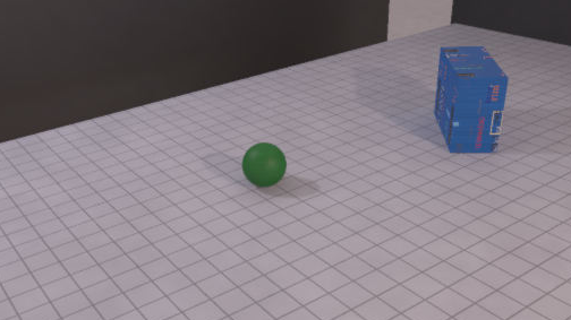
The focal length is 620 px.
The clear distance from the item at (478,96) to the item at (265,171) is 19.3 centimeters.
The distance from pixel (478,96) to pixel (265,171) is 24.6 centimeters.
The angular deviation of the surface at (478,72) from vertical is 89 degrees.
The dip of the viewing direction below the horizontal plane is 25 degrees.
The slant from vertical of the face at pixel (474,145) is 0 degrees.
